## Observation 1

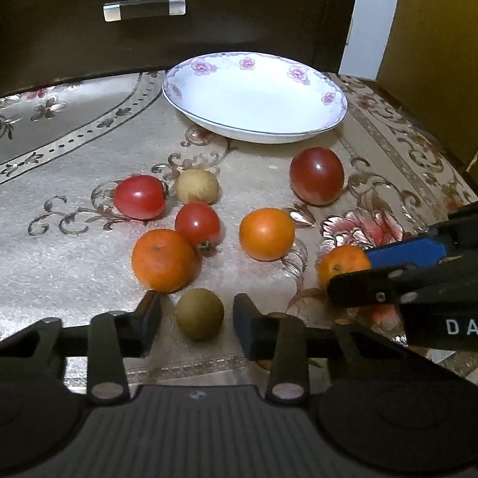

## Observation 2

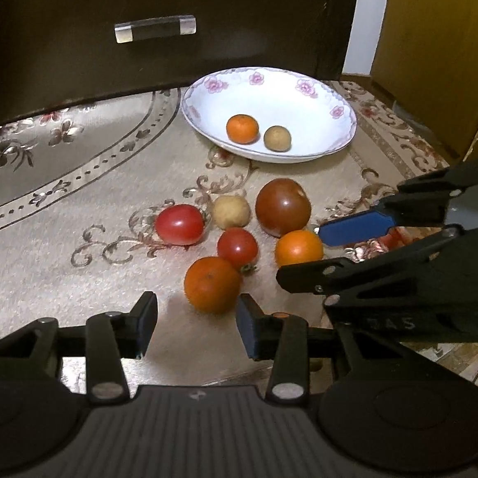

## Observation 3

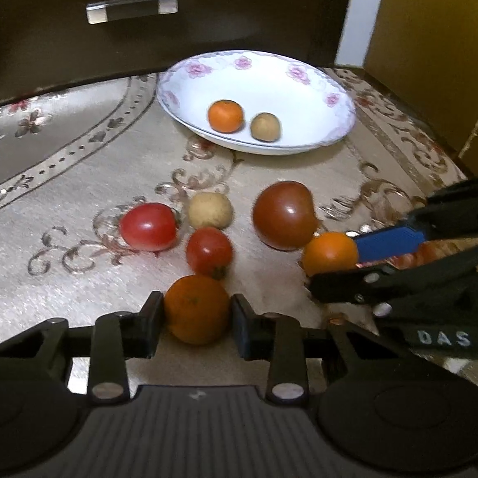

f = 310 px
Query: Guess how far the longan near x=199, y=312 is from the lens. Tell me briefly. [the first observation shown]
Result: Approximately 14.1 cm.
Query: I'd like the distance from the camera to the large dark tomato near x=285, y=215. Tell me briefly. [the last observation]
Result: Somewhere near 16.6 cm.
